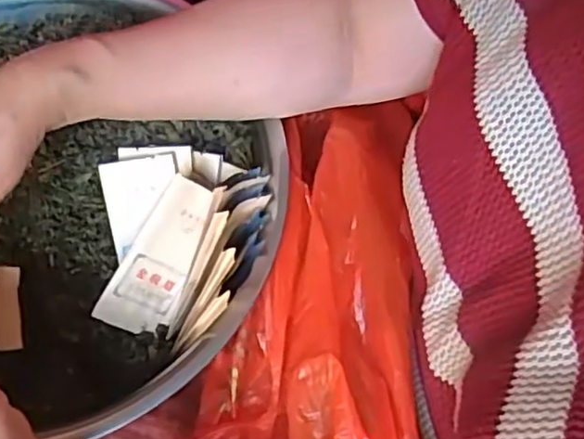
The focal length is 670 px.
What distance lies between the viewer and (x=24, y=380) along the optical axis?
407 mm

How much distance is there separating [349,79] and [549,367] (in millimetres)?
221

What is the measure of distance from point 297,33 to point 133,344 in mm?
228

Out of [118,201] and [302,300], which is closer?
[302,300]

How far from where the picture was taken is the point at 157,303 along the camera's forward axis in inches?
17.84

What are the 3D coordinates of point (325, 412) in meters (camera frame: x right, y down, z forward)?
(0.017, 0.100, 0.352)

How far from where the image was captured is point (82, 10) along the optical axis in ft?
1.64

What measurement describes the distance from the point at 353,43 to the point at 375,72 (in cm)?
2.4

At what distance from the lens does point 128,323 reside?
0.45 m

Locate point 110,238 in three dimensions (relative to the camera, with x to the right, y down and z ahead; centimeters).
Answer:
(-12.7, 1.3, 46.6)

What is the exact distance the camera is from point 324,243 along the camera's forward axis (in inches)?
15.59

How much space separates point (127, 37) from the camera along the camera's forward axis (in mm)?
381

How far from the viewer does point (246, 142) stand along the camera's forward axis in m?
0.47

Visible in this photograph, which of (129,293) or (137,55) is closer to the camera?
(137,55)

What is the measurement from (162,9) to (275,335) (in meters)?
0.26

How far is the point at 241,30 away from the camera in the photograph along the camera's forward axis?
15.76 inches

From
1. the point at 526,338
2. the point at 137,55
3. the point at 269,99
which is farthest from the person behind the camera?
the point at 269,99

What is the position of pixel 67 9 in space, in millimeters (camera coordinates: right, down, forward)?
(-170, -158, 500)

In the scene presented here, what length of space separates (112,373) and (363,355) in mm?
164

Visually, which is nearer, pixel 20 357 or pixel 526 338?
pixel 526 338

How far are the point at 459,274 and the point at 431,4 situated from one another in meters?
0.14

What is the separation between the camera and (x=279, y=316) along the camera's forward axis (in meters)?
0.42

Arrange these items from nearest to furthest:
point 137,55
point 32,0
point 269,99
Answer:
point 137,55
point 269,99
point 32,0
